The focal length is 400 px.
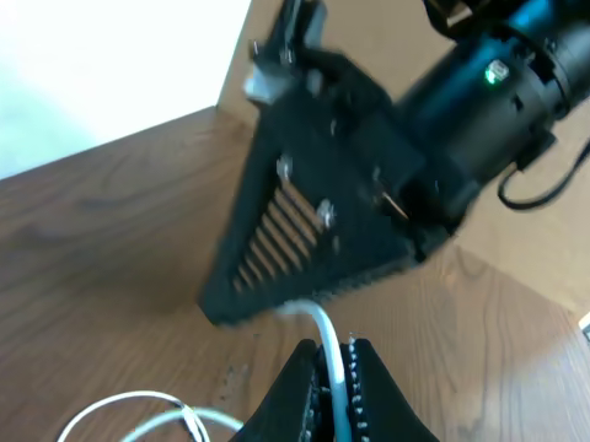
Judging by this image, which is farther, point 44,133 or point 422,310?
point 422,310

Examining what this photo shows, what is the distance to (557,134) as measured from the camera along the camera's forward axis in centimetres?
60.3

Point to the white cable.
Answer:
[325, 334]

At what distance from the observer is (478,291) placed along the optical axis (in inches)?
25.09

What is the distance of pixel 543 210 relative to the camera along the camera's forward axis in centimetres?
66.0

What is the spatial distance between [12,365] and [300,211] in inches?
11.14

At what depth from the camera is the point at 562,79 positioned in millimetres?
142

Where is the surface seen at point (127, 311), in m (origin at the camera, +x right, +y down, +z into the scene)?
(-0.147, 0.080, 0.366)

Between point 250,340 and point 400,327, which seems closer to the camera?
point 250,340

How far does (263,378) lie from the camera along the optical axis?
1.192 feet

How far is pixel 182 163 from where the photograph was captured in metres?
0.584

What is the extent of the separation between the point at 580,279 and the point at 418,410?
498 millimetres

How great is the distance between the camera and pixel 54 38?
0.396 metres

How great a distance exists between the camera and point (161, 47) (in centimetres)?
54.3

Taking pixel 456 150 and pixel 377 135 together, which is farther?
pixel 456 150

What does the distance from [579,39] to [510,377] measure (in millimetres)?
485

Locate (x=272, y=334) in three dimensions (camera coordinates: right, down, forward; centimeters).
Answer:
(-2.2, 11.5, 40.7)

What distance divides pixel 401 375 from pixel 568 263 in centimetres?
46.8
